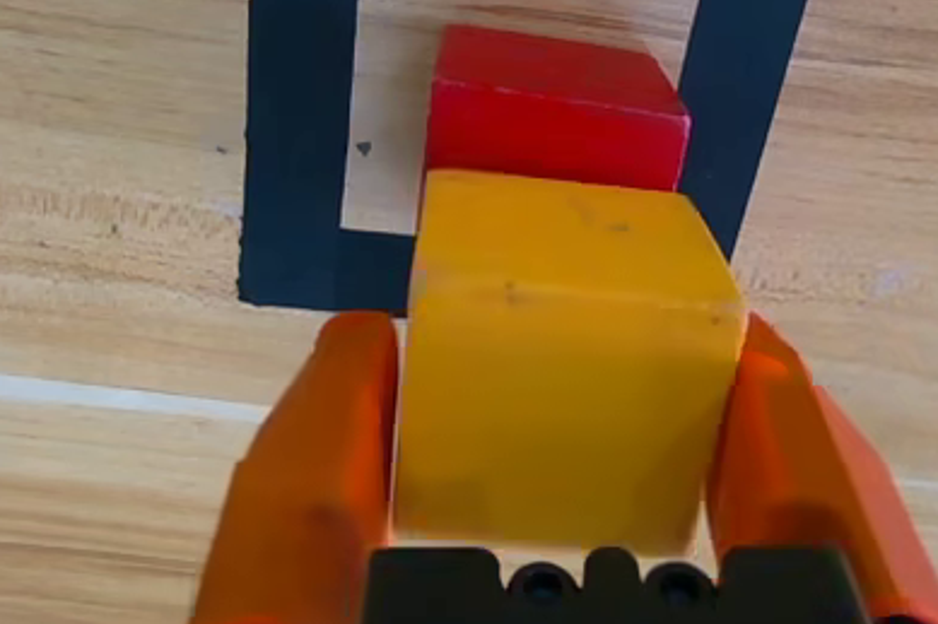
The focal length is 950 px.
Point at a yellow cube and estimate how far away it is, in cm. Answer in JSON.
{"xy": [577, 312], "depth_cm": 11.3}
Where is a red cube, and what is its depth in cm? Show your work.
Pixel: (534, 107)
Edges: (432, 96), (687, 118)
Span in the image = √((687 − 432)² + (118 − 96)²) = 256 px
Physical span ≈ 3.8 cm
Distance = focal length × physical span ÷ span in the image = 950 × 3.8 ÷ 256 = 14.1 cm
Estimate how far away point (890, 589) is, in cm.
9.2
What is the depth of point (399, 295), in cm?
20.2
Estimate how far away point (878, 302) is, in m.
0.204
